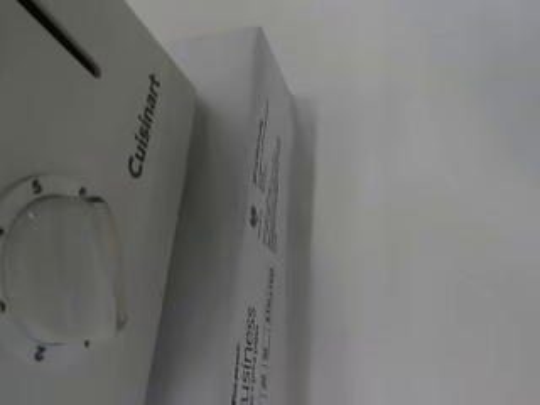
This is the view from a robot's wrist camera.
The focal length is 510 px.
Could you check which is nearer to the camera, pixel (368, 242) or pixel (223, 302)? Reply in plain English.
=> Pixel (223, 302), it seems.
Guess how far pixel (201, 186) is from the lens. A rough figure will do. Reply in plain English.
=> 21 centimeters, roughly.
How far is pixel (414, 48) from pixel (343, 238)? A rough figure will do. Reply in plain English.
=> About 11 centimeters.
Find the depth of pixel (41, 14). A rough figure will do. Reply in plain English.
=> About 14 centimeters from the camera.
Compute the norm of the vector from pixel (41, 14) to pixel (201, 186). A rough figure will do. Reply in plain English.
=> Somewhere around 9 centimeters.
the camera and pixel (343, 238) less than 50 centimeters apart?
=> yes
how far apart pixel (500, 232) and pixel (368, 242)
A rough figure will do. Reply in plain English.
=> approx 5 centimeters
